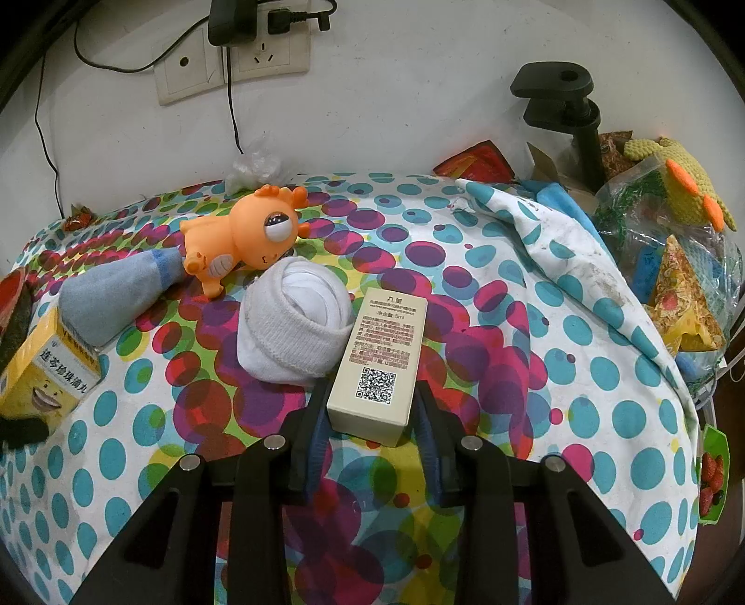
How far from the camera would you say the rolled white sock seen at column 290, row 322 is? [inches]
It's about 4.1 in away.
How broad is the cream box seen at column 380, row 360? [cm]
Around 2.9 cm, I'd say.
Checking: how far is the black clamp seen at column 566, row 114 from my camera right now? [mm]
About 169 mm.
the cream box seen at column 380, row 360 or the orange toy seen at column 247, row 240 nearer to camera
The cream box is closer to the camera.
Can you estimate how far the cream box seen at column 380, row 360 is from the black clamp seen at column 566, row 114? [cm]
Approximately 27.6 cm.
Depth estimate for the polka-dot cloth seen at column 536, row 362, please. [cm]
I'd say 13.9 cm.
